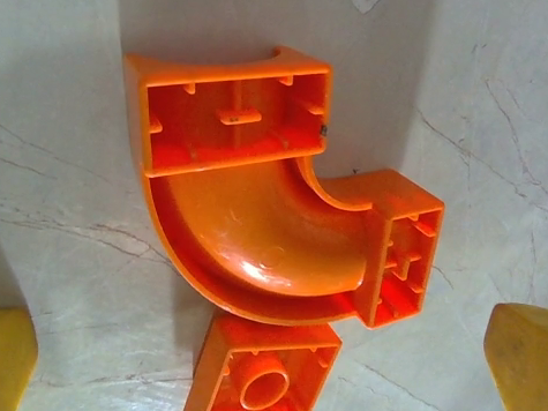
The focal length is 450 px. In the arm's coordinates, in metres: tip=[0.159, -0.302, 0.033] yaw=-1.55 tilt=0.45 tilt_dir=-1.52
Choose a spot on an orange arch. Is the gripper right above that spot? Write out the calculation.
Orange arch: pixel (249, 228)
Spot straight below the gripper: (247, 315)
Error right in the image ≈ 0.001 m
Error up in the image ≈ 0.022 m
Image right, in the arm's axes = (cos(yaw), sin(yaw)) = (cos(-1.55), sin(-1.55)) = (0.021, -1.000)
Image up, in the arm's axes = (-sin(yaw), cos(yaw)) = (1.000, 0.021)
Move = error right × image right + error up × image up = 0.001 × (0.021, -1.000) + 0.022 × (1.000, 0.021) = (0.022, -0.001) m
Goal = tip + move = (0.159, -0.302) + (0.022, -0.001) = (0.181, -0.303) m
Length of the move = √(0.022² + (-0.001)²) = 0.022 m
Lined up (within 0.02 m)? 0.022 ≥ 0.02, so no
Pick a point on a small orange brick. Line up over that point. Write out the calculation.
Small orange brick: pixel (262, 388)
Spot straight below the gripper: (247, 315)
Error right in the image ≈ 0.004 m
Error up in the image ≈ -0.027 m
Image right, in the arm's axes = (cos(yaw), sin(yaw)) = (cos(-1.55), sin(-1.55)) = (0.021, -1.000)
Image up, in the arm's axes = (-sin(yaw), cos(yaw)) = (1.000, 0.021)
Move = error right × image right + error up × image up = 0.004 × (0.021, -1.000) + (-0.027) × (1.000, 0.021) = (-0.027, -0.005) m
Goal = tip + move = (0.159, -0.302) + (-0.027, -0.005) = (0.132, -0.307) m
Length of the move = √((-0.027)² + (-0.005)²) = 0.027 m
Lined up before moving (within 0.02 m)? 0.027 ≥ 0.02, so no
